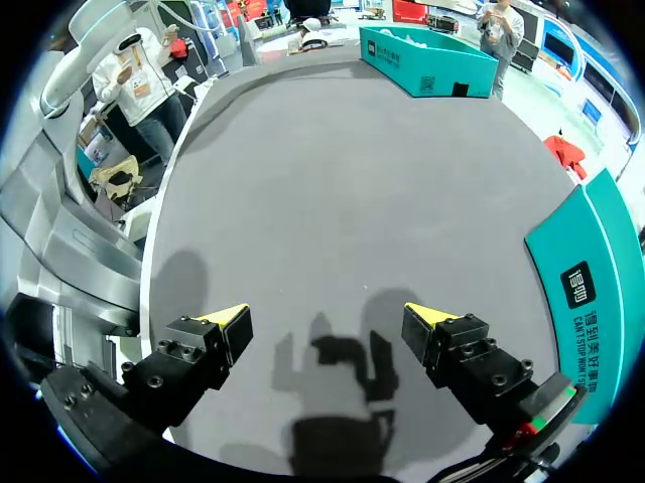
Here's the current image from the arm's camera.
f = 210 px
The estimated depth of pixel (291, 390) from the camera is 18.9cm.
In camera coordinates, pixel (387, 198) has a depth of 28.6cm.
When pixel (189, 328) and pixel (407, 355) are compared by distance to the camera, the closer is pixel (189, 328).
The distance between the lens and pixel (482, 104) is 39.3cm.
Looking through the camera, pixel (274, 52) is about 181.8cm away.
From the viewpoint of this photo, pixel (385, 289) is 23.1cm away.
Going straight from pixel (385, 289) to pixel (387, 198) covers 12.6cm.
